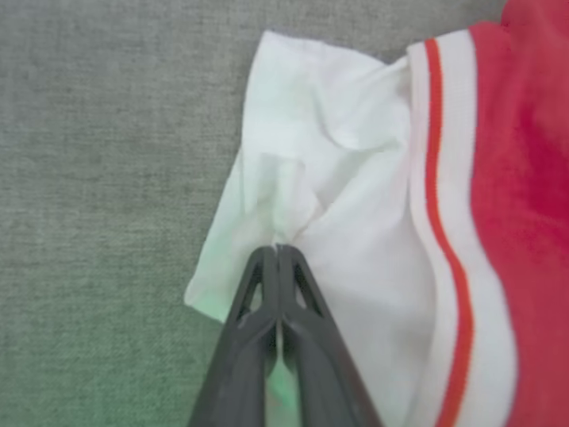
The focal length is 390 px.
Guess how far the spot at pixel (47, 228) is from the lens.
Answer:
Maybe 10.0cm.
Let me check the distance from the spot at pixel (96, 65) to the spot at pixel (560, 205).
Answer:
Roughly 14.3cm in a straight line.
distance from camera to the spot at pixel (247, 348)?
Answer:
I'd say 6.9cm.
